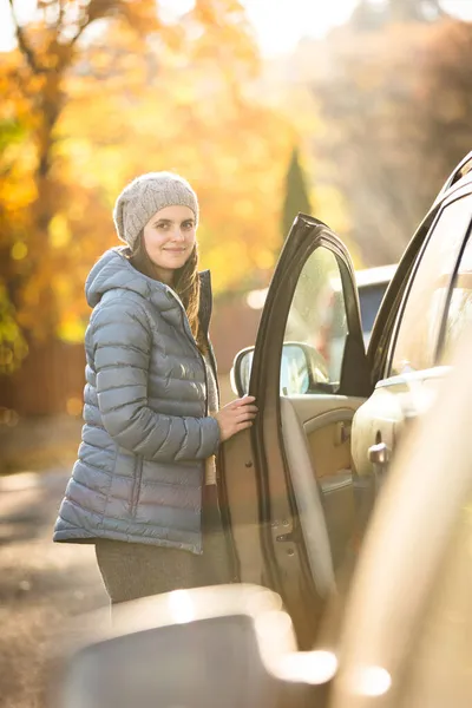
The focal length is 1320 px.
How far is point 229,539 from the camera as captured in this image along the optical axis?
12.0 ft

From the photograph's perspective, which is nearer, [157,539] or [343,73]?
[157,539]

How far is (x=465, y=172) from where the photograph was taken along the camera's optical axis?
3.67 metres

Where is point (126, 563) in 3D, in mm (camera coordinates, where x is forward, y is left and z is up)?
(3828, 317, -608)

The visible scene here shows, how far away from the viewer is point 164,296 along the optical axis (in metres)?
3.79

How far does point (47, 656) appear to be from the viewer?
21.0ft

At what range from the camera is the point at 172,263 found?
3.97 meters

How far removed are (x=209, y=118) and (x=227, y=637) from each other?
22.1 metres

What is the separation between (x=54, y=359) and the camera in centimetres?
2788

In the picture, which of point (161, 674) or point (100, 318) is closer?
point (161, 674)

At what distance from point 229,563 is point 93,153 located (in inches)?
737

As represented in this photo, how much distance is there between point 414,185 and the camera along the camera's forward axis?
40000 millimetres

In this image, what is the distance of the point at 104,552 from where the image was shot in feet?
12.6

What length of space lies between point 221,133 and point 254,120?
31.6 inches

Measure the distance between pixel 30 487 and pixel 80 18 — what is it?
9194 mm

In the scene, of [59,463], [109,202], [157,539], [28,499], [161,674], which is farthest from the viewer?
[109,202]

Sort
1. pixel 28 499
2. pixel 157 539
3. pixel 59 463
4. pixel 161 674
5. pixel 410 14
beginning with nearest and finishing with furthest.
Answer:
1. pixel 161 674
2. pixel 157 539
3. pixel 28 499
4. pixel 59 463
5. pixel 410 14

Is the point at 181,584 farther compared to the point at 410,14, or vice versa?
the point at 410,14

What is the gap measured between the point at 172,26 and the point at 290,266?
18.2 metres

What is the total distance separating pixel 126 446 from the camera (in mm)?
3734

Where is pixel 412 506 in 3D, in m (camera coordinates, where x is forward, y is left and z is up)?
(1.71, -0.23, -0.20)

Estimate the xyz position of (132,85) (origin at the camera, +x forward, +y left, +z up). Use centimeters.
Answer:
(2142, 168, 436)

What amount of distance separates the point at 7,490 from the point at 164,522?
9.91 m
